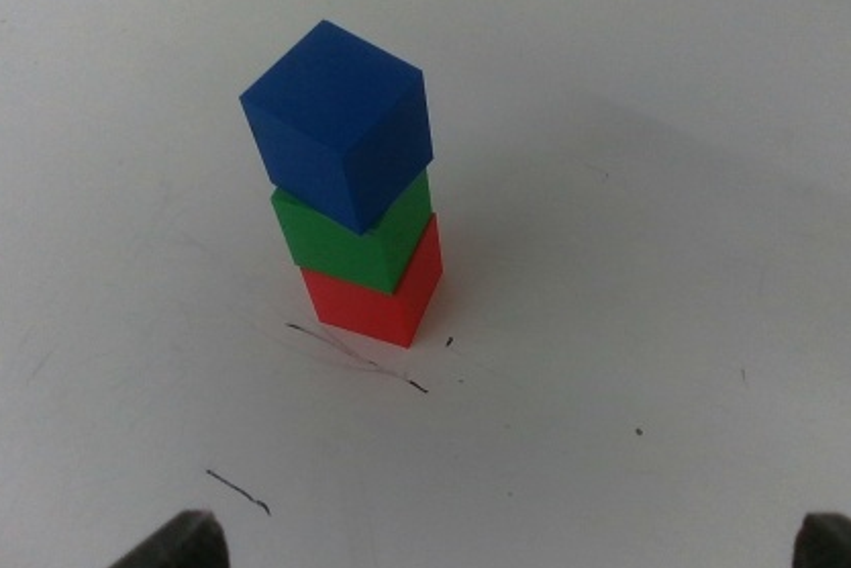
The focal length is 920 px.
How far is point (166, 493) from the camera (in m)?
0.435
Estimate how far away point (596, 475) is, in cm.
42.5
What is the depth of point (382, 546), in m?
0.414
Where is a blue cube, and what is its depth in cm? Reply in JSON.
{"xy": [335, 113], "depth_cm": 34.2}
